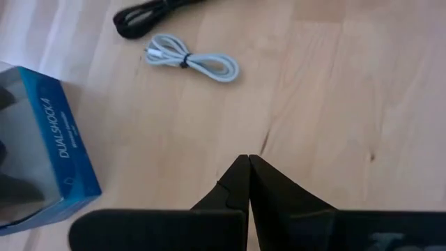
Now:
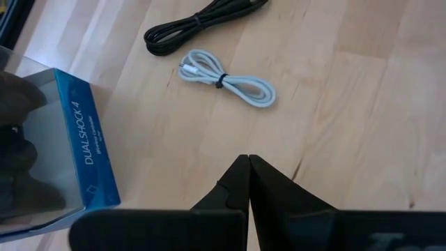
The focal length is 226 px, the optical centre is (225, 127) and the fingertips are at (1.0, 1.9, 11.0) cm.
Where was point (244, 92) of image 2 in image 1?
[209, 69]
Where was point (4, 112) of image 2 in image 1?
out of view
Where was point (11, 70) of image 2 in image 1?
out of view
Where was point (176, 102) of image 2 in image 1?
[146, 87]
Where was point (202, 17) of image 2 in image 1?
out of view
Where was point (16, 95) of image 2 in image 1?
out of view
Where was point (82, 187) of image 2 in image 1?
[59, 180]
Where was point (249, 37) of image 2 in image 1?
[212, 17]
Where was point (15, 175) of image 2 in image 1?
out of view
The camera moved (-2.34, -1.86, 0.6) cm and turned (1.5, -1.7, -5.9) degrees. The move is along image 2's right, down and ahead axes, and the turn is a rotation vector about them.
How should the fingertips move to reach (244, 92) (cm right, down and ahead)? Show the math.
Match in image 1: (209, 69)
Lens distortion: small
With the camera's turn undone = (209, 69) rotated by (-1.5, 1.7, 5.9) degrees = (221, 74)
Disparity in x = 221 - 244 = -23 px
Pixels from centre = 221 - 225 = -4 px
Depth = (focal length * move right - pixels from centre * move ahead) / disparity = (226 * (-2.34) - (-4) * 0.6) / (-23) = (-528.84 - (-2.4)) / (-23) = -526.44 / (-23) = 22.9 cm
Right of the camera = (x - centre x) * depth / focal length = (244 - 225) * 22.9 / 226 = 1.9 cm
Down from the camera = (y - centre y) * depth / focal length = (92 - 127) * 22.9 / 226 = -3.5 cm
Offset = (right, down, depth) - fingertips = (1.9, -3.5, 22.9) - (1.0, 1.9, 11.0) = (0.9, -5.4, 11.9) cm
Is that point where the fingertips would close? no
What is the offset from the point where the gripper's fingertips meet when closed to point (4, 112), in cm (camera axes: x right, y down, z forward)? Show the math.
Match in image 1: out of view, so can't triangulate
Depth: about 20.0 cm
Right of the camera: about -19.7 cm
Down from the camera: about -1.4 cm
Offset = (right, down, depth) - fingertips = (-19.7, -1.4, 20.0) - (1.0, 1.9, 11.0) = (-20.7, -3.3, 9.0) cm
Is that point where the fingertips would close? no
